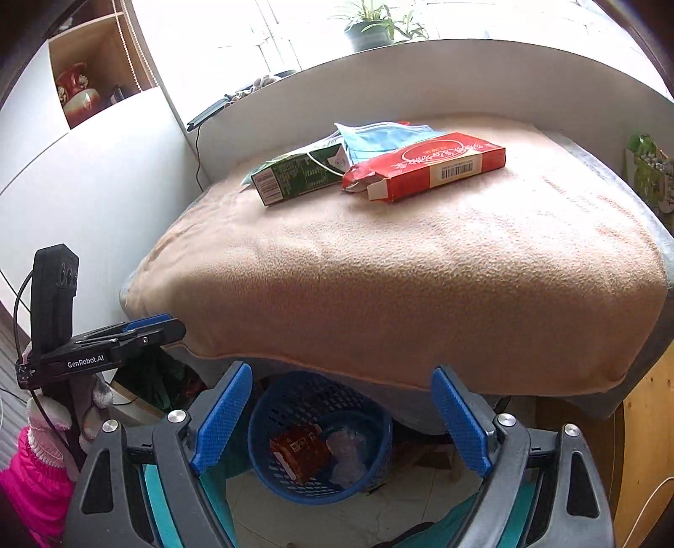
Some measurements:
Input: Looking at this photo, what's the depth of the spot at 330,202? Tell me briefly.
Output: 8.9 inches or so.
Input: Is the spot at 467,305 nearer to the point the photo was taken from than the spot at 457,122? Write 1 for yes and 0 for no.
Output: 1
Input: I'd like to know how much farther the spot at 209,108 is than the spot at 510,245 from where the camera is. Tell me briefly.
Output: That's about 13.2 inches.
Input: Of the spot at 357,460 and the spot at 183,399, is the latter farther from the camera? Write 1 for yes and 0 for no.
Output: 1
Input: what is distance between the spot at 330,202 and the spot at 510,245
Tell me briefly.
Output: My estimate is 6.1 inches.
